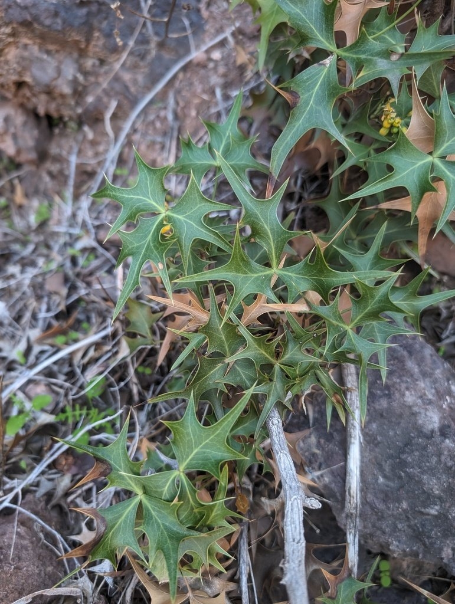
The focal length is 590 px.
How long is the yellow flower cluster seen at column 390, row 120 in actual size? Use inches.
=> 1.1 inches
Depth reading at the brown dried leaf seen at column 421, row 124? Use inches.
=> 16.7 inches
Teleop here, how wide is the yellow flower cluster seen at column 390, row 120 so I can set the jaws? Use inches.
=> 0.6 inches
